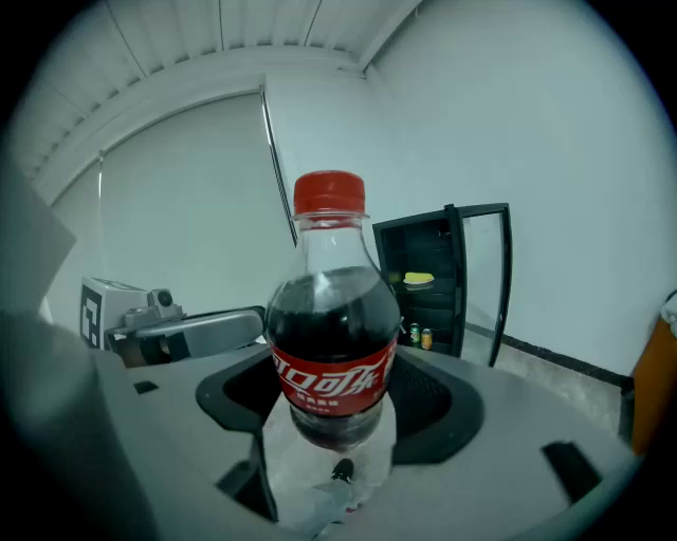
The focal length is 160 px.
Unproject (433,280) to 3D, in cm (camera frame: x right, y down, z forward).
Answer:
(54.6, 6.9, 85.3)

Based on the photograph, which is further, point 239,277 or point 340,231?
point 239,277

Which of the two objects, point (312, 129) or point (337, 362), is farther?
point (312, 129)

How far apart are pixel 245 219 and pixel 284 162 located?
0.516m

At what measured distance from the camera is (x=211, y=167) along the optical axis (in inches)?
37.12

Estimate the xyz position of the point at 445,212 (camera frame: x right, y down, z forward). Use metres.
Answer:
(0.422, -0.222, 0.549)

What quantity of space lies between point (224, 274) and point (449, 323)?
165.1 centimetres

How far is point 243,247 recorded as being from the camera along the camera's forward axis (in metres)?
1.127

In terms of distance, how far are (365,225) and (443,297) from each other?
0.747 m

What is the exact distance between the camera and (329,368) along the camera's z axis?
0.047 metres

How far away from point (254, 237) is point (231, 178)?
1.727ft

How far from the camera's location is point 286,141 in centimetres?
92.2

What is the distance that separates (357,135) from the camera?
3.570ft

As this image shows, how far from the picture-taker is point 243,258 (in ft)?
3.722

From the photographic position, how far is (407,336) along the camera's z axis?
3.198 feet

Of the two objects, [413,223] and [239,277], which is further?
[239,277]

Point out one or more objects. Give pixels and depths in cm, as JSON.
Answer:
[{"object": "bottle", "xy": [333, 349], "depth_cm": 4.7}]

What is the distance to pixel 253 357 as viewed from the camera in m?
0.061
